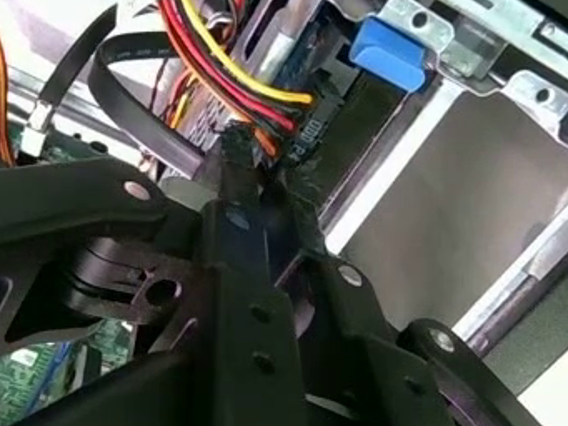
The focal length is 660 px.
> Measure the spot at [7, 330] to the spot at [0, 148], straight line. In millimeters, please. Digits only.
184
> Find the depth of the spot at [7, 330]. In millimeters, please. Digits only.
94
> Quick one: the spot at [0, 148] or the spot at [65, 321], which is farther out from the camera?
spot at [0, 148]
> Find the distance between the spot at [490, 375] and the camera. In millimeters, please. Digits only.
117
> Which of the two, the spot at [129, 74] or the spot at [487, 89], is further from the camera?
spot at [129, 74]
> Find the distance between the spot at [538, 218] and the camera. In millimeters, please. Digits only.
203
